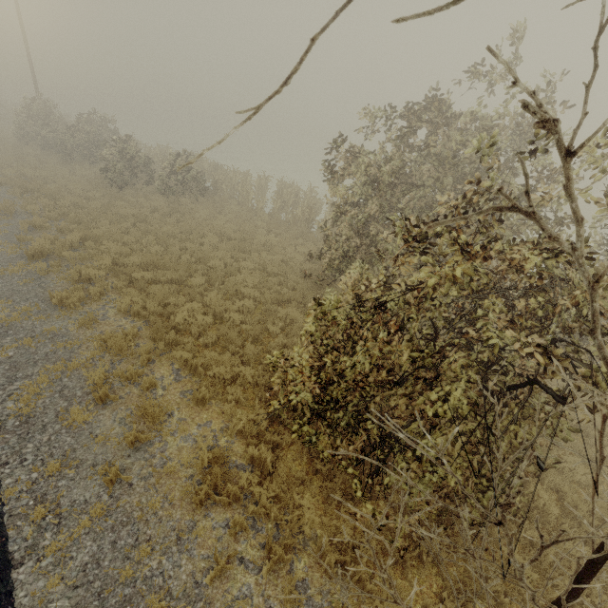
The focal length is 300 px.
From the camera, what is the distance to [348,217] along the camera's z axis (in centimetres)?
950

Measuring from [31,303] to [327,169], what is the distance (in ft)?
30.4

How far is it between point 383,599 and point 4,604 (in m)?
4.70

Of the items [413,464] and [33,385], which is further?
[33,385]

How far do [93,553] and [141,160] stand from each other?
20138mm

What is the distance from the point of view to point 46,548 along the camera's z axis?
4.32 m

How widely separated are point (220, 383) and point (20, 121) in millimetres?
30338

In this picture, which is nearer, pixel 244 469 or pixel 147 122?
pixel 244 469

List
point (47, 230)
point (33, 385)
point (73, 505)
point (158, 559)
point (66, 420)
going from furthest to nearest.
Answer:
point (47, 230)
point (33, 385)
point (66, 420)
point (73, 505)
point (158, 559)

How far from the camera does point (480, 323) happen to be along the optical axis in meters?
3.68

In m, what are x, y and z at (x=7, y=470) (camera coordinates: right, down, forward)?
(-4.93, 2.77, 5.05)

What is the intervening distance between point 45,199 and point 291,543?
691 inches

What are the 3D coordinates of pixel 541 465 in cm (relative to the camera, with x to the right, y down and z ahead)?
(181, 124, 232)

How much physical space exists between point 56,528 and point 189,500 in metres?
1.86

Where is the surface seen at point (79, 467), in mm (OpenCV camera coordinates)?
(-3897, 2843, 5273)

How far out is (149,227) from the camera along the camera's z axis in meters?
14.2

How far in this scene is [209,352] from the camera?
25.3ft

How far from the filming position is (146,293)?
32.7ft

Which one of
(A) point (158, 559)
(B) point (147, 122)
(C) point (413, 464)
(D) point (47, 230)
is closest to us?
(C) point (413, 464)

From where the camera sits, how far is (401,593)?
14.9ft

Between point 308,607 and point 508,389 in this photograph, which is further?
point 308,607
